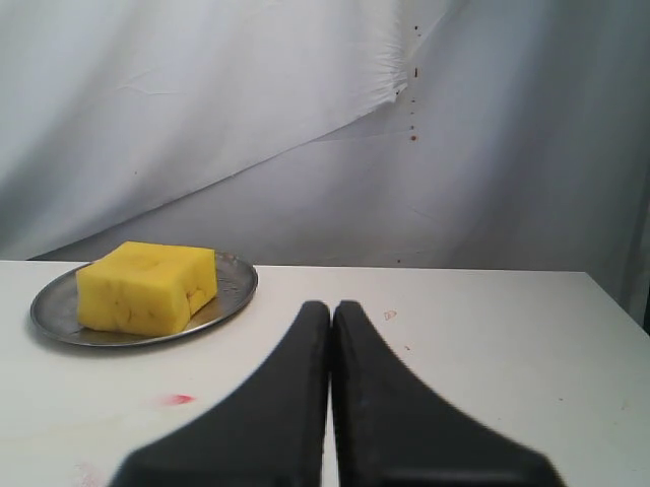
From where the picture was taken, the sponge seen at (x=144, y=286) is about 536 mm away.
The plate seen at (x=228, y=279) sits 679 mm from the camera.
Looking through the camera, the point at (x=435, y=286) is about 666 mm away.
